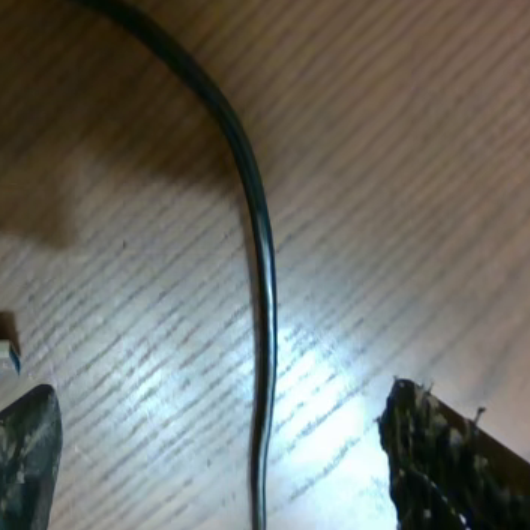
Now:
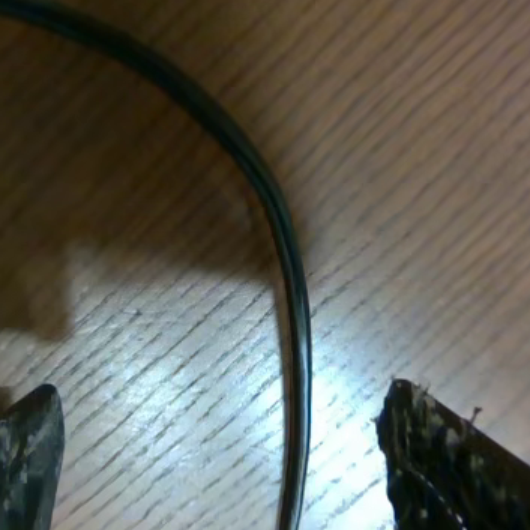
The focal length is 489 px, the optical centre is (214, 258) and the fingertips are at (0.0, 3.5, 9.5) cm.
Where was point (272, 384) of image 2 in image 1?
[244, 314]
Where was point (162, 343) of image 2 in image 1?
[146, 273]
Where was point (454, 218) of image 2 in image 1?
[402, 165]
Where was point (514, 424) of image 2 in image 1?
[460, 354]
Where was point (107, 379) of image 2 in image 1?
[98, 305]
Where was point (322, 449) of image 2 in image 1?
[288, 375]
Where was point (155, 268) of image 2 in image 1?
[140, 202]
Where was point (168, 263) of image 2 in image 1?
[151, 199]
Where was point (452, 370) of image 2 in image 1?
[404, 303]
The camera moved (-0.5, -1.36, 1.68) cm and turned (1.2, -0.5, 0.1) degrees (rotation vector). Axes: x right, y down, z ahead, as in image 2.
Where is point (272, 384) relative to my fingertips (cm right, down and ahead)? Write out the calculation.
In image 1: (244, 314)
Lens distortion: small
Corrected for the turn = (244, 314) rotated by (-1.2, 0.5, -0.1) degrees = (248, 324)
Parallax in y = 324 - 384 = -60 px
Pixels from centre = 324 - 258 = 66 px
Depth = (focal length · move down - pixels from centre · move ahead) / parallax = (489 · (-1.36) - 66 · 1.68) / (-60) = (-665.04 - 110.88) / (-60) = -775.92 / (-60) = 12.9 cm
Right of the camera = (x - centre x) · depth / focal length = (272 - 214) · 12.9 / 489 = 1.5 cm
Down from the camera = (y - centre y) · depth / focal length = (384 - 258) · 12.9 / 489 = 3.3 cm
From the fingertips = (right, down, depth) - fingertips = (1.5, 3.3, 12.9) - (0.0, 3.5, 9.5) = (1.5, -0.2, 3.4) cm
Between the fingers? no
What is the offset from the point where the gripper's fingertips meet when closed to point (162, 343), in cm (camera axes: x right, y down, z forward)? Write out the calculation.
In image 1: (146, 273)
Lens distortion: small
Corrected for the turn = (146, 273) rotated by (-1.2, 0.5, -0.1) degrees = (150, 283)
Parallax in y = 283 - 343 = -60 px
Pixels from centre = 283 - 258 = 25 px
Depth = (focal length · move down - pixels from centre · move ahead) / parallax = (489 · (-1.36) - 25 · 1.68) / (-60) = (-665.04 - 42) / (-60) = -707.04 / (-60) = 11.8 cm
Right of the camera = (x - centre x) · depth / focal length = (162 - 214) · 11.8 / 489 = -1.3 cm
Down from the camera = (y - centre y) · depth / focal length = (343 - 258) · 11.8 / 489 = 2.1 cm
From the fingertips = (right, down, depth) - fingertips = (-1.3, 2.1, 11.8) - (0.0, 3.5, 9.5) = (-1.3, -1.4, 2.3) cm
Between the fingers? no
